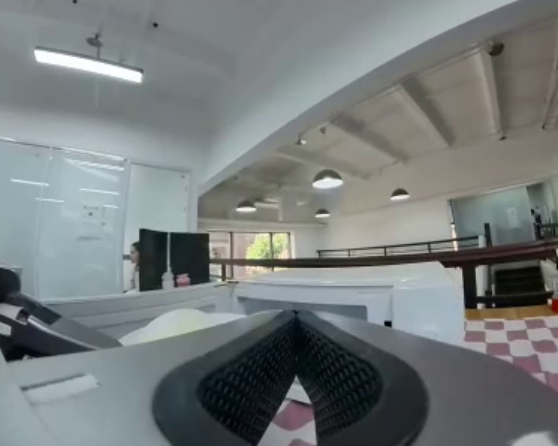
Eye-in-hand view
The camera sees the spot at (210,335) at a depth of 9.0 centimetres.
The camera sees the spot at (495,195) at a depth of 371.8 centimetres.
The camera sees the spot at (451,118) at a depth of 364.0 centimetres.
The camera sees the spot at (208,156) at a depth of 331.1 centimetres.
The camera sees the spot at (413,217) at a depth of 465.5 centimetres.
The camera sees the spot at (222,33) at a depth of 222.9 centimetres.
